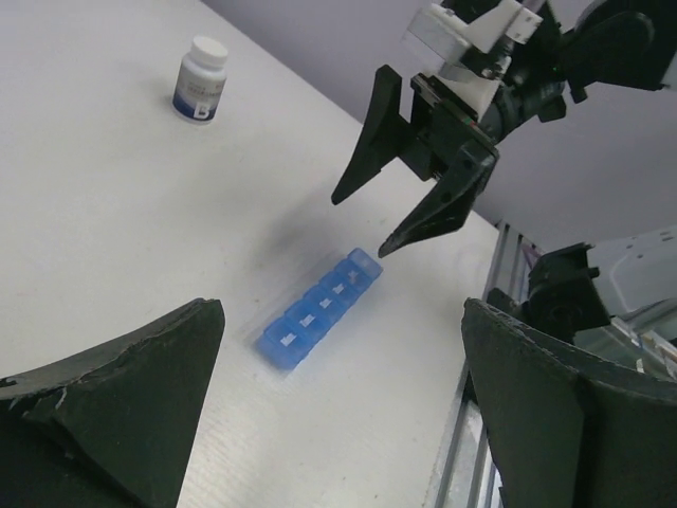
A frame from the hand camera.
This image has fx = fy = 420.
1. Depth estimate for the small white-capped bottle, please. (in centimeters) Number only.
45.8
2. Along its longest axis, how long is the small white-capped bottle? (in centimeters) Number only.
9.0
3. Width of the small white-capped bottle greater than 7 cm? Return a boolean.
False
